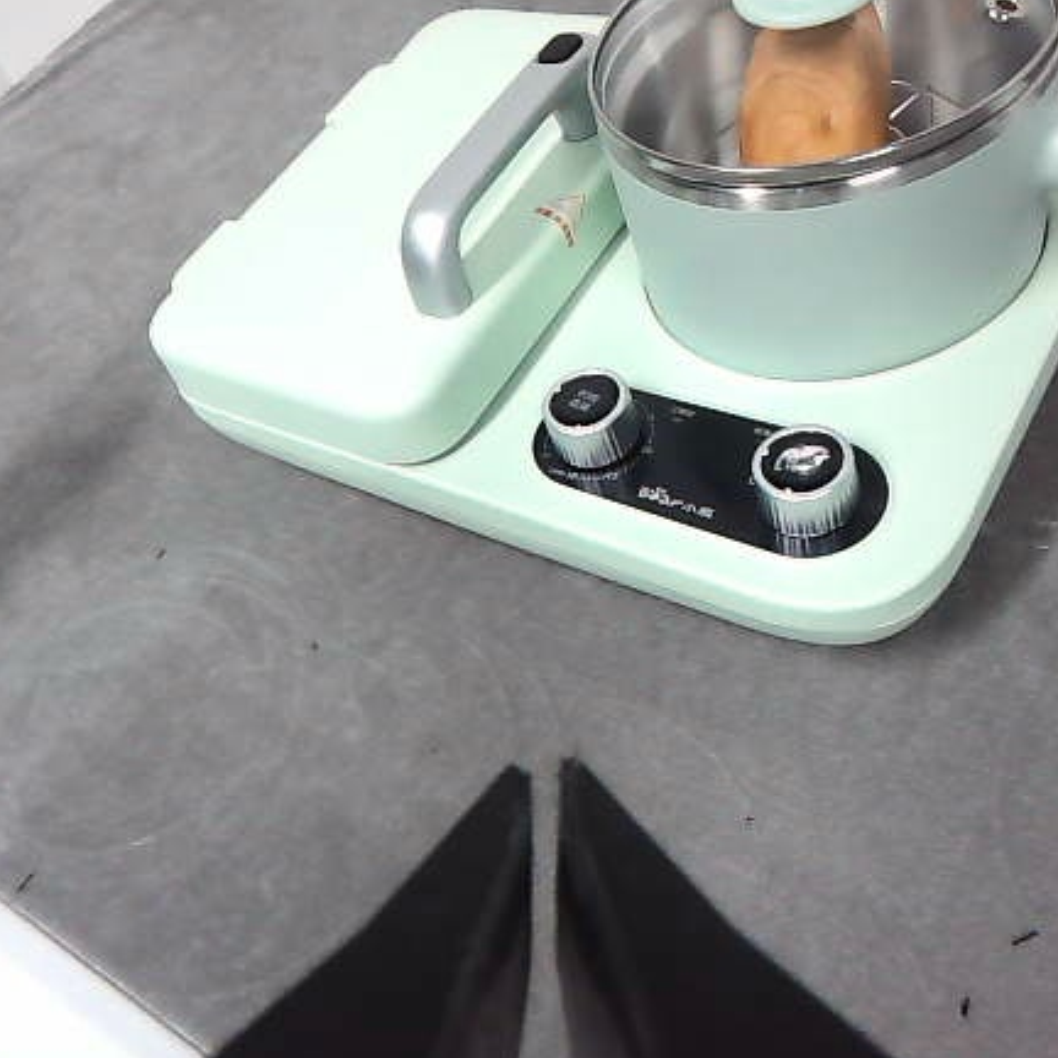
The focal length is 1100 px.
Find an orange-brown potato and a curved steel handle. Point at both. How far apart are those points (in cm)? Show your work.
Orange-brown potato: at (816, 89), depth: about 37.2 cm
Curved steel handle: at (549, 86), depth: about 43.4 cm
Gap in the image plane: about 9.3 cm
Depth gap = 43.4 - 37.2 = 6.2 cm
Distance = sqrt(gap in the image plane^2 + depth gap^2) = sqrt(9.3^2 + 6.2^2) = 11.2 cm
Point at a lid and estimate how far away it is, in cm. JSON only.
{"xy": [973, 20], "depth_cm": 38.7}
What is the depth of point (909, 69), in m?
0.417
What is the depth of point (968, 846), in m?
0.346
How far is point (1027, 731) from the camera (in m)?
0.362
